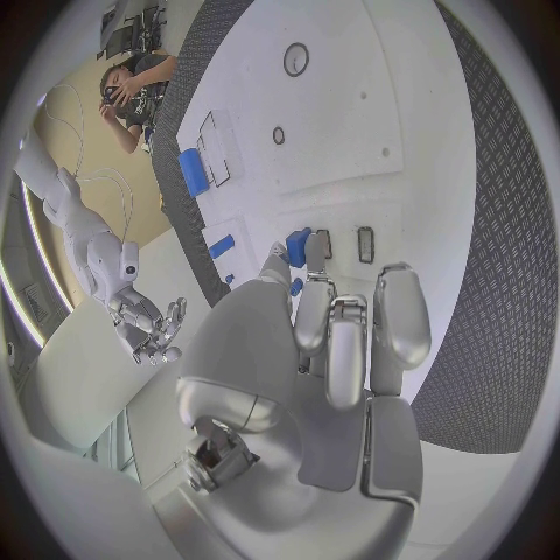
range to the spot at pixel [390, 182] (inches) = 3.1
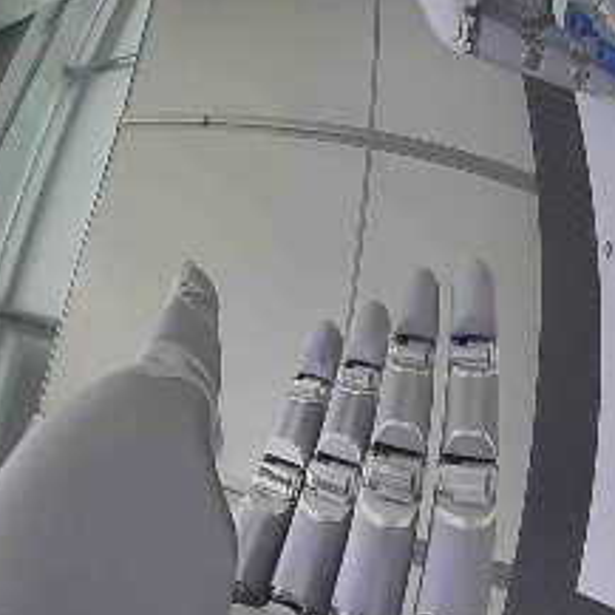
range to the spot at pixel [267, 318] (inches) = 41.7
